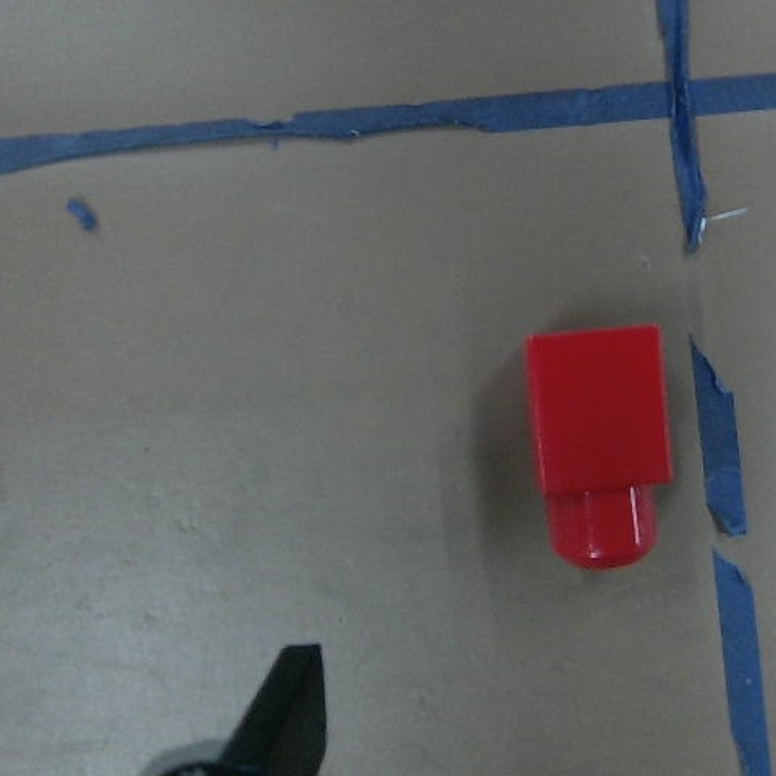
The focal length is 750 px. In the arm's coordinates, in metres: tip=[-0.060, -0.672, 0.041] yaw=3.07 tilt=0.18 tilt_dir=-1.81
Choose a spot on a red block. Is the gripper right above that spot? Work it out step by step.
Red block: at (595, 380)
Where the gripper would land: (532, 610)
Offset right in the image ≈ 0.014 m
Offset up in the image ≈ 0.060 m
Image right, in the arm's axes = (cos(yaw), sin(yaw)) = (cos(3.07), sin(3.07)) = (-0.997, 0.072)
Image up, in the arm's axes = (-sin(yaw), cos(yaw)) = (-0.072, -0.997)
Move = offset right × image right + offset up × image up = 0.014 × (-0.997, 0.072) + 0.060 × (-0.072, -0.997) = (-0.018, -0.059) m
New position = tip + move = (-0.060, -0.672) + (-0.018, -0.059) = (-0.078, -0.731) m
Length of the move = √((-0.018)² + (-0.059)²) = 0.062 m
Lined up (within 0.02 m)? 0.062 ≥ 0.02, so no
